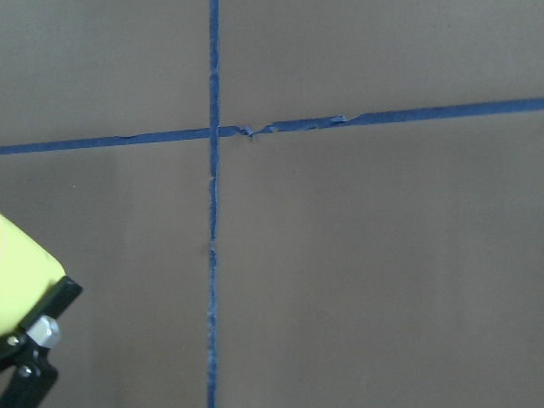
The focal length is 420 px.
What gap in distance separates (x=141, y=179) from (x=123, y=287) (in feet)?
0.359

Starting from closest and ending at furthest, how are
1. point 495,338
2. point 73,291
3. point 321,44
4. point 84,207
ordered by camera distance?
point 73,291
point 495,338
point 321,44
point 84,207

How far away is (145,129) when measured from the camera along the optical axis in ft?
1.424

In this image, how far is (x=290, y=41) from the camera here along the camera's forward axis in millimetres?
393

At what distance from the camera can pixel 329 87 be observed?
0.379 meters

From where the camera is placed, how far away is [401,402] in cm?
34.1

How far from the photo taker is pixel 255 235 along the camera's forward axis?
38.9 cm

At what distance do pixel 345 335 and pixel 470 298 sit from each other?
10.3 centimetres

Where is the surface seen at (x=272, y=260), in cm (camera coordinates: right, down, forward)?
(0.0, 5.1, 38.2)

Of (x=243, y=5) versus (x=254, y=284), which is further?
(x=243, y=5)

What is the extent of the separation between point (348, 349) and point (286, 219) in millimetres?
122

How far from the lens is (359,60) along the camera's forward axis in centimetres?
37.2

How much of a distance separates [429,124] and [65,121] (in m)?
0.377

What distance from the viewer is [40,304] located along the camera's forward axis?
27.3 cm

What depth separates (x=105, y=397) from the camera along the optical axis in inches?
16.64

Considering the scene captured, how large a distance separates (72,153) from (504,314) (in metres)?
0.439

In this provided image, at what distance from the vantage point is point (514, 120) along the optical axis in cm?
33.2

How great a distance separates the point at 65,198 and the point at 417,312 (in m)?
0.371

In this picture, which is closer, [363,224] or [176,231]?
[363,224]

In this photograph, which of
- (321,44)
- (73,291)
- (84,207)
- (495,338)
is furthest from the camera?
(84,207)

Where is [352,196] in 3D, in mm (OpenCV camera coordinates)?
(69, -7, 365)

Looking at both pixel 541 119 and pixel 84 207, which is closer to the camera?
pixel 541 119

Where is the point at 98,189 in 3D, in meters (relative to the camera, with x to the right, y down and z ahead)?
(-0.182, -0.015, 0.445)
